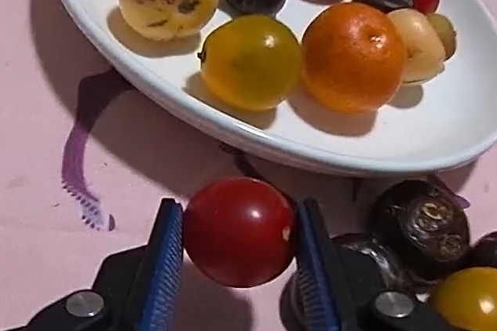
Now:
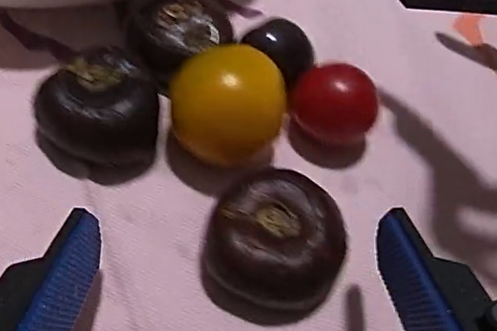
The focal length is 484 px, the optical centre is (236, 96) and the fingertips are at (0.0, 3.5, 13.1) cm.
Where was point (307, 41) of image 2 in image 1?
out of view
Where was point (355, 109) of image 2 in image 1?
out of view
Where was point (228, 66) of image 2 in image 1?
[485, 291]
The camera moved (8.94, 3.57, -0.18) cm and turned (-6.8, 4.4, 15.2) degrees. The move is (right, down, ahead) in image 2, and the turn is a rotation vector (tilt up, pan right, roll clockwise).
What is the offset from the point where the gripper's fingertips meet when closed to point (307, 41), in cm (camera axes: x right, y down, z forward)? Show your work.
In image 1: out of view, so can't triangulate
Estimated depth ≈ 17.9 cm
Right of the camera = (x - centre x) * depth / focal length = (307 - 236) * 17.9 / 484 = 2.6 cm
Down from the camera = (y - centre y) * depth / focal length = (41 - 96) * 17.9 / 484 = -2.0 cm
From the fingertips = (right, down, depth) - fingertips = (2.6, -2.0, 17.9) - (0.0, 3.5, 13.1) = (2.6, -5.5, 4.8) cm
Between the fingers? no
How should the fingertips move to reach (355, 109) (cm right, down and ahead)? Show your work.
In image 1: out of view, so can't triangulate
Estimated depth ≈ 16.0 cm
Right of the camera = (x - centre x) * depth / focal length = (355 - 236) * 16.0 / 484 = 3.9 cm
Down from the camera = (y - centre y) * depth / focal length = (109 - 96) * 16.0 / 484 = 0.4 cm
From the fingertips = (right, down, depth) - fingertips = (3.9, 0.4, 16.0) - (0.0, 3.5, 13.1) = (3.9, -3.1, 2.9) cm
Between the fingers? no
